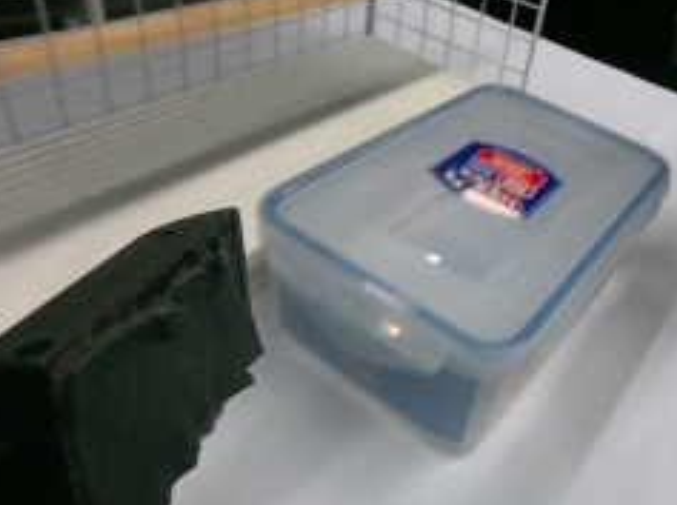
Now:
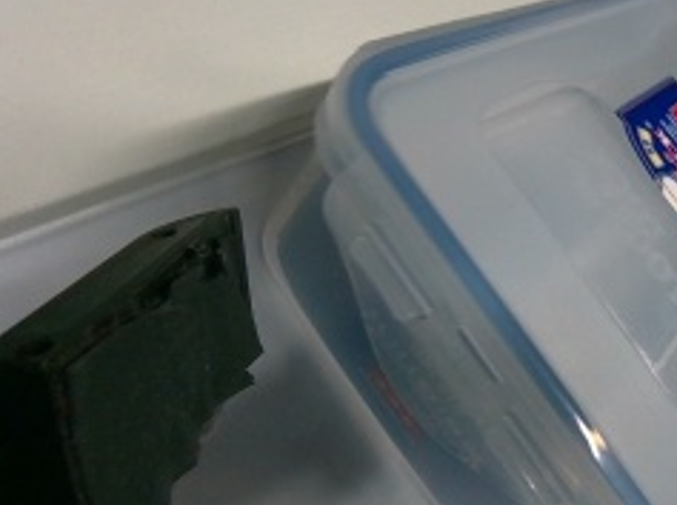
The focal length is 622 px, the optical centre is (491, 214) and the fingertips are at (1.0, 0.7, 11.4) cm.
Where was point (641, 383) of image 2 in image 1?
[451, 283]
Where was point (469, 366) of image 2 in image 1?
[357, 306]
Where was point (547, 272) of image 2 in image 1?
[384, 250]
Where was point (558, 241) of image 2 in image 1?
[392, 235]
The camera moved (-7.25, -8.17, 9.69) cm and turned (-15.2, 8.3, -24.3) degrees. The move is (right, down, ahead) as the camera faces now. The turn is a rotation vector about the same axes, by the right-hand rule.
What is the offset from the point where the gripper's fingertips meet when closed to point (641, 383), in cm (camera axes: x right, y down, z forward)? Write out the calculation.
Match in image 1: (451, 283)
Lens distortion: small
Corrected for the turn = (451, 283) rotated by (15.2, -8.3, 24.3) degrees = (370, 78)
Parallax in y = 78 - 383 = -305 px
Pixels from centre = 78 - 214 = -136 px
Depth = (focal length * move down - pixels from centre * move ahead) / parallax = (622 * (-8.17) - (-136) * 9.69) / (-305) = (-5081.74 - (-1317.84)) / (-305) = -3763.9 / (-305) = 12.3 cm
Right of the camera = (x - centre x) * depth / focal length = (641 - 491) * 12.3 / 622 = 3.0 cm
Down from the camera = (y - centre y) * depth / focal length = (383 - 214) * 12.3 / 622 = 3.3 cm
Offset = (right, down, depth) - fingertips = (3.0, 3.3, 12.3) - (1.0, 0.7, 11.4) = (2.0, 2.6, 0.9) cm
Is that point where the fingertips would close? no
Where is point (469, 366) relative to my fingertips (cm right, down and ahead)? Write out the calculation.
Match in image 1: (357, 306)
Lens distortion: small
Corrected for the turn = (357, 306) rotated by (15.2, -8.3, 24.3) degrees = (267, 58)
Parallax in y = 58 - 366 = -308 px
Pixels from centre = 58 - 214 = -156 px
Depth = (focal length * move down - pixels from centre * move ahead) / parallax = (622 * (-8.17) - (-156) * 9.69) / (-308) = (-5081.74 - (-1511.64)) / (-308) = -3570.1 / (-308) = 11.6 cm
Right of the camera = (x - centre x) * depth / focal length = (469 - 491) * 11.6 / 622 = -0.4 cm
Down from the camera = (y - centre y) * depth / focal length = (366 - 214) * 11.6 / 622 = 2.8 cm
Offset = (right, down, depth) - fingertips = (-0.4, 2.8, 11.6) - (1.0, 0.7, 11.4) = (-1.4, 2.1, 0.2) cm
Is that point where the fingertips would close? no
